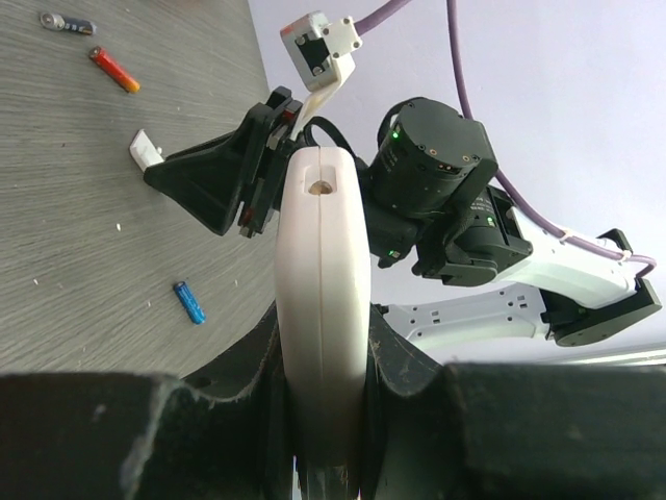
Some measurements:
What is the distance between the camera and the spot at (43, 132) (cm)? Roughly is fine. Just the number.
24
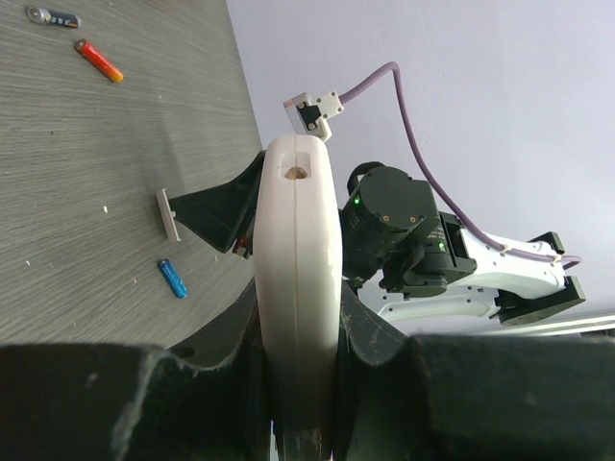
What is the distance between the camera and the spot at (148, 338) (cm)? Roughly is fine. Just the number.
31
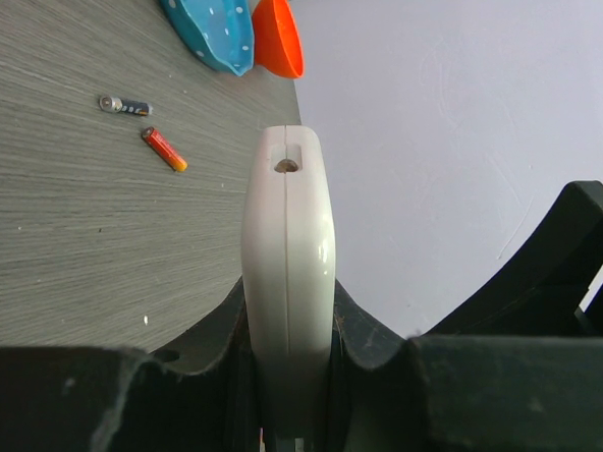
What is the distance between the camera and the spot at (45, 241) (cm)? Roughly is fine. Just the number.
19
